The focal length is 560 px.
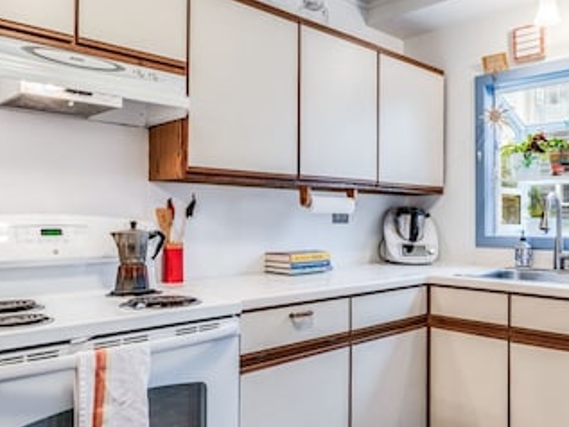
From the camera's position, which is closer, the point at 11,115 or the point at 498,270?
the point at 11,115

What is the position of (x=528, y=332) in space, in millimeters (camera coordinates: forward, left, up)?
(2163, -1011, -494)

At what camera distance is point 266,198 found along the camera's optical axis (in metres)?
2.78

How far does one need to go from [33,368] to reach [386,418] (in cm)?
151

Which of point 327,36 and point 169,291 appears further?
point 327,36

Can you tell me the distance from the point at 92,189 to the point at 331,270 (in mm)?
1179

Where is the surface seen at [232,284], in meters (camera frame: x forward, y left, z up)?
(2.32, 0.20, -0.29)

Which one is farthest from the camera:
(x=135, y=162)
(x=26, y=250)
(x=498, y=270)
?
(x=498, y=270)

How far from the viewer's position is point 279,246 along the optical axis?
9.24 ft

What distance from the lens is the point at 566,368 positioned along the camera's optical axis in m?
2.04

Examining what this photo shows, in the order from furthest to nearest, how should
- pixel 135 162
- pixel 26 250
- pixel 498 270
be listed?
1. pixel 498 270
2. pixel 135 162
3. pixel 26 250

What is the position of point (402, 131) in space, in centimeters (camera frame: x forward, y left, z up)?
(300, -65, 44)

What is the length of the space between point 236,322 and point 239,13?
1.25 meters

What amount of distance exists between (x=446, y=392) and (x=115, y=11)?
2.05 metres

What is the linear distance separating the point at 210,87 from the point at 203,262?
77cm

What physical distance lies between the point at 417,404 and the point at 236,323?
46.5 inches

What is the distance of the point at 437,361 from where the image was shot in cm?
254

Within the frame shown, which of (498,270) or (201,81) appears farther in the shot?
(498,270)

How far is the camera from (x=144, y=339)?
1618 millimetres

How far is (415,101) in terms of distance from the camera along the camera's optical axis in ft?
10.1

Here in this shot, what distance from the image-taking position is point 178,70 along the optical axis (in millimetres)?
2158

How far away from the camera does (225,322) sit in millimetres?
1802

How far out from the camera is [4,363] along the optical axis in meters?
1.41
